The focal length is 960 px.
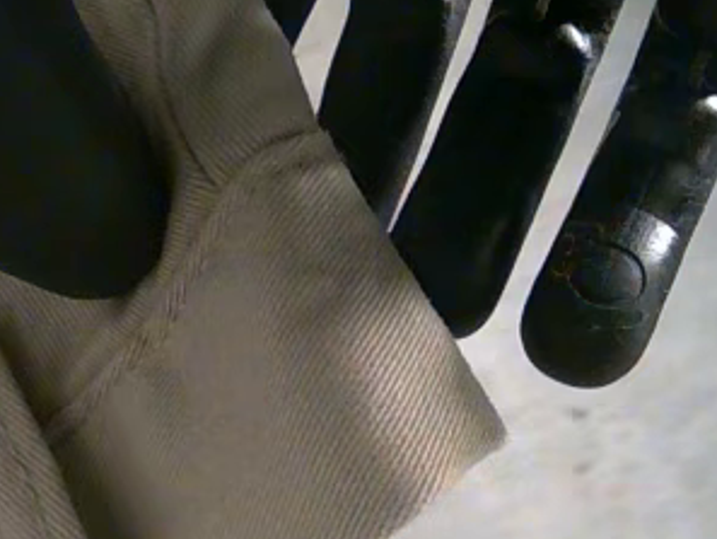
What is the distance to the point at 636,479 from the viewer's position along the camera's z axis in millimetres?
793

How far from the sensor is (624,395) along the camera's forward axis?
839 millimetres

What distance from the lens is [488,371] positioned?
2.541ft

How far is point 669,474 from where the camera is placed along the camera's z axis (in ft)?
2.670

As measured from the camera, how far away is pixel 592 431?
796 millimetres

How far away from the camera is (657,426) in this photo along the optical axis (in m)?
0.839

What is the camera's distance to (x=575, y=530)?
28.73 inches

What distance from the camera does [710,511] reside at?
81.2 centimetres

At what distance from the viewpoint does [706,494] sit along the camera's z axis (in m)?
0.822
